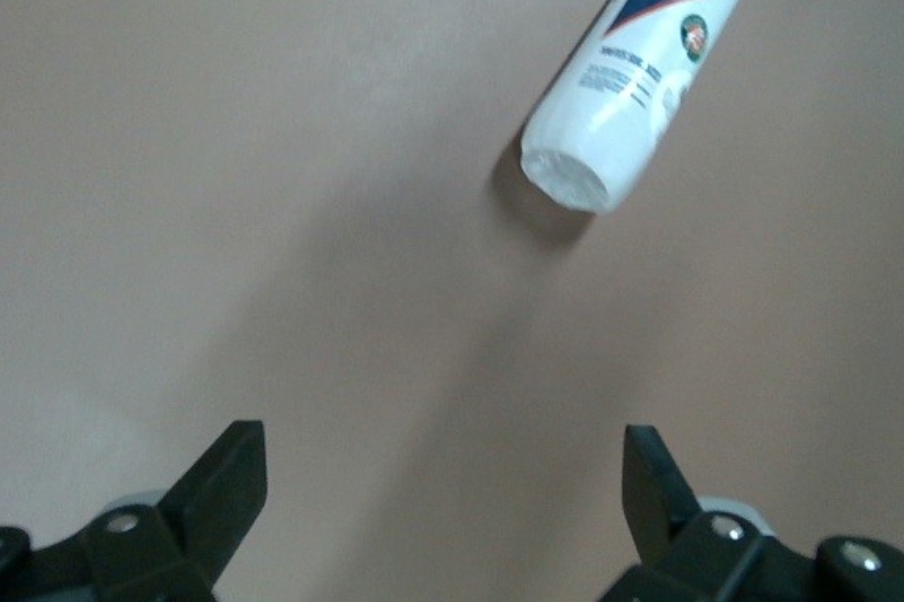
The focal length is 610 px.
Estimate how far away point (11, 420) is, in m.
0.279
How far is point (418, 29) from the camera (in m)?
0.389
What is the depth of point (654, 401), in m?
0.412
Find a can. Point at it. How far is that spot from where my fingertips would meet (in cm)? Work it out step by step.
Where the fingertips would meet: at (446, 461), depth ~ 16.4 cm
Can: at (593, 134), depth ~ 34.6 cm
Forward = object depth - fingertip depth = 34.6 - 16.4 = 18.2 cm
Right of the fingertips ~ 7.2 cm
Down from the fingertips ~ -11.7 cm
Straight-line distance = sqrt(forward**2 + right**2 + down**2) = sqrt(18.2**2 + 7.2**2 + (-11.7)**2) = 22.8 cm
